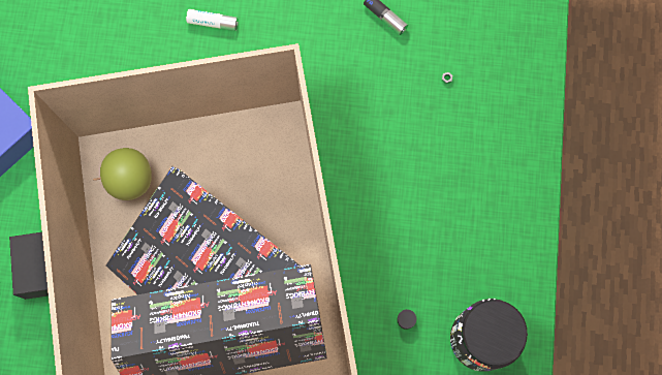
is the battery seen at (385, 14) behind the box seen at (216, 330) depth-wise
Yes
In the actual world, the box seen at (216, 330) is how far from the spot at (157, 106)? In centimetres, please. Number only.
33.5
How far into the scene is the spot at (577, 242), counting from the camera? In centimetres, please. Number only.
175.4
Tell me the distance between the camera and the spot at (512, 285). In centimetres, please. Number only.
108.0
